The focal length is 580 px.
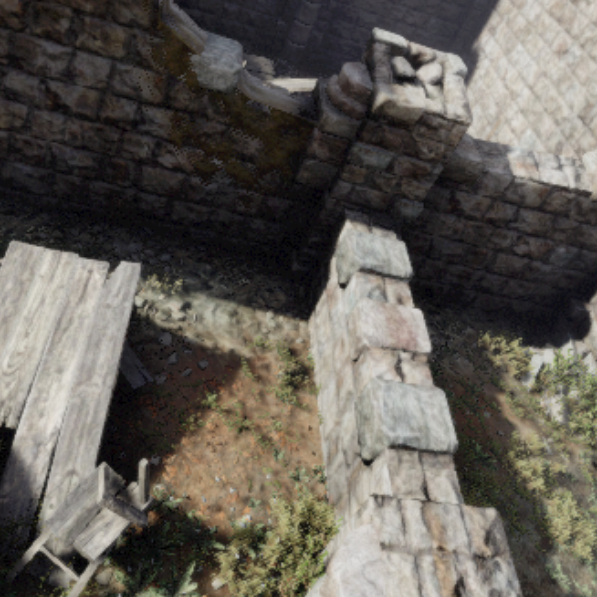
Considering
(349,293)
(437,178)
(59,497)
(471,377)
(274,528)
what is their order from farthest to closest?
(471,377) → (437,178) → (349,293) → (274,528) → (59,497)

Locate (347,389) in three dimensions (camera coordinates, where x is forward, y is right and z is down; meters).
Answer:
(6.85, 0.57, 0.95)

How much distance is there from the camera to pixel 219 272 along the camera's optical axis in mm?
8755

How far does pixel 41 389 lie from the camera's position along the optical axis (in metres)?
6.03

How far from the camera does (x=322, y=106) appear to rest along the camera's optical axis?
7335 mm

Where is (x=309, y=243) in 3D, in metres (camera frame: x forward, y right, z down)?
(8.65, 0.17, -0.86)

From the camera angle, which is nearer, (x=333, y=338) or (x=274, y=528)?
(x=274, y=528)

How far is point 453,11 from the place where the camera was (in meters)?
15.2

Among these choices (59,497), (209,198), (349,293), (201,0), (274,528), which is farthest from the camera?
(201,0)

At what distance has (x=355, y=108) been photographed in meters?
7.16

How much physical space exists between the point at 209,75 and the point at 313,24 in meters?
9.64

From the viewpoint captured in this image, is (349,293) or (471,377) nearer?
(349,293)

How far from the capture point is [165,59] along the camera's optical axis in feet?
21.8

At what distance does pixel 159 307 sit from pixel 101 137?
236cm

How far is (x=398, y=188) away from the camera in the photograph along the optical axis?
7.92m

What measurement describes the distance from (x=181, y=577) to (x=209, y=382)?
2077 millimetres

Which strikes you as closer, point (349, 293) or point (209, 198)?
point (349, 293)

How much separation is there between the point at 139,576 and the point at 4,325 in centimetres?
271

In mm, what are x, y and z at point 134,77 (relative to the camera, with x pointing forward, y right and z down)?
(6901, -2025, -2734)

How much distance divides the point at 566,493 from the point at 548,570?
1176mm

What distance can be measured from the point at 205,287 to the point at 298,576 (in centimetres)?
398

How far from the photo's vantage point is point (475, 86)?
48.2 feet

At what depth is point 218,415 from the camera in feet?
23.3
